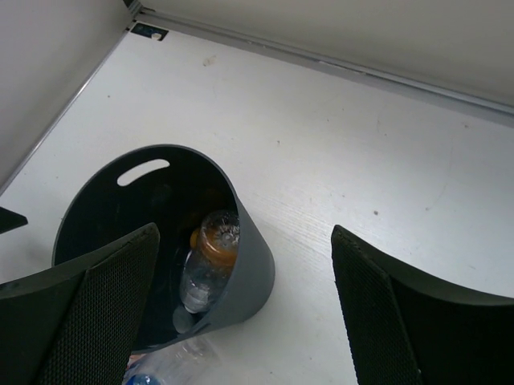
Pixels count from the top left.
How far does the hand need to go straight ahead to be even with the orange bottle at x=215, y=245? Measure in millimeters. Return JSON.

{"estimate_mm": 124}

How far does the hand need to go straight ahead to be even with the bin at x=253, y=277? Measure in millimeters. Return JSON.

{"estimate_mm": 58}

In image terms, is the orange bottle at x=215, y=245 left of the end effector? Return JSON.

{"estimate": true}

